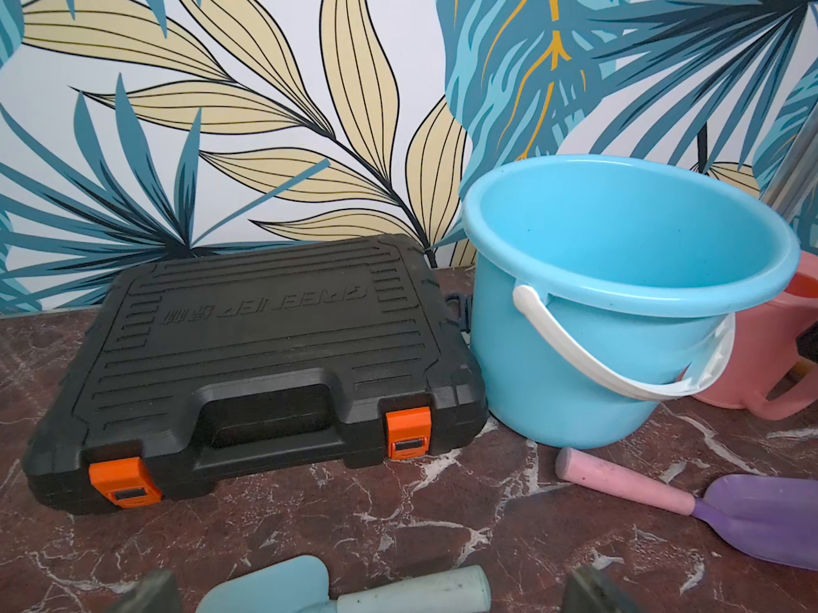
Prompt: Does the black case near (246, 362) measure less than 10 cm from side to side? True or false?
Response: false

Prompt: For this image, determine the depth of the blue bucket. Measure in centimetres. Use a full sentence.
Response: Along the camera's viewing axis, the blue bucket is 38.6 cm out.

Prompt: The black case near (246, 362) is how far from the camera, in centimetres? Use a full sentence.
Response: As far as I can tell, the black case near (246, 362) is 35.4 cm from the camera.

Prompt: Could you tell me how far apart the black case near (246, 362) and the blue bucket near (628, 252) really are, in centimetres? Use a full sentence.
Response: A straight line from the black case near (246, 362) to the blue bucket near (628, 252) would be 37.2 cm long.

